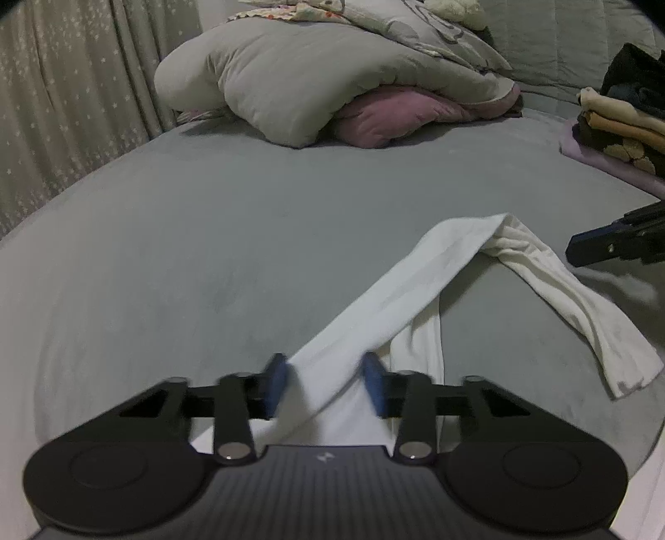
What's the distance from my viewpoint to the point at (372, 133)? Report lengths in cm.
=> roughly 41.6 cm
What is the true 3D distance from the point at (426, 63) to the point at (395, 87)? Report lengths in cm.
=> roughly 7.1 cm
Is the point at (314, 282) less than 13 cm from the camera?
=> no
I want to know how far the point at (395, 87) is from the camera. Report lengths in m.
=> roughly 0.397 m
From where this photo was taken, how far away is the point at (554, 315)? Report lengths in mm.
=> roughly 162 mm
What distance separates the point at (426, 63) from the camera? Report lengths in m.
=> roughly 0.373 m
